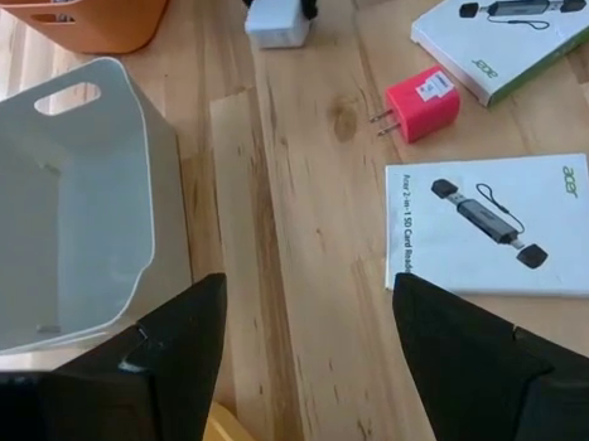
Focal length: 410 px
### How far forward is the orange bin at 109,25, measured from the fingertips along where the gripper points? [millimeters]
311 mm

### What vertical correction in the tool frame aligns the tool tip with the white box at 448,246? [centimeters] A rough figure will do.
4 cm down

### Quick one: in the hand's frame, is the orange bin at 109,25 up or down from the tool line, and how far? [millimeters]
99 mm up

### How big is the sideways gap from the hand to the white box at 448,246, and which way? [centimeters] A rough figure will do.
9 cm right

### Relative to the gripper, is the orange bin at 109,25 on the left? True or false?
true

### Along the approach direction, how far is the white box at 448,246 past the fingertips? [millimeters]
135 mm

